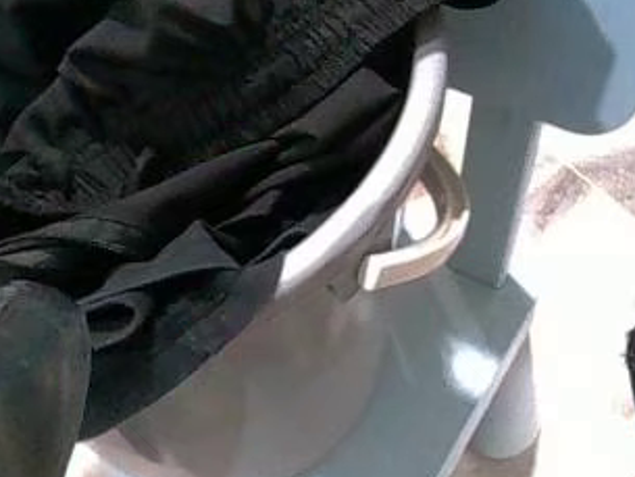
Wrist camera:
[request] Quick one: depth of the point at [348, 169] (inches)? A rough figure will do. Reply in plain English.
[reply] The camera is separated from the point at [348, 169] by 14 inches.
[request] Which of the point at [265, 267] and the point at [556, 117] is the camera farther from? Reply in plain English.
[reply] Of the point at [265, 267] and the point at [556, 117], the more remote from the camera is the point at [556, 117].
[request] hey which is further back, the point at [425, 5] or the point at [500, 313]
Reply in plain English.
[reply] Given the point at [425, 5] and the point at [500, 313], the farther one from the lens is the point at [500, 313].
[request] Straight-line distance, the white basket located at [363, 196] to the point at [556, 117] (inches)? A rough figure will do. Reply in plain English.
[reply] distance from the white basket located at [363, 196] to the point at [556, 117] is roughly 8 inches
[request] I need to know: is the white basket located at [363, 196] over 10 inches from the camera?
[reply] yes
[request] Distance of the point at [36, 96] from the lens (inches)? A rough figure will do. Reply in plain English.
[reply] The scene depth at the point at [36, 96] is 15 inches.
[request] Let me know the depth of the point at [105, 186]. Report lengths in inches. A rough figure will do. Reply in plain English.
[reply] In camera coordinates, the point at [105, 186] has a depth of 13 inches.
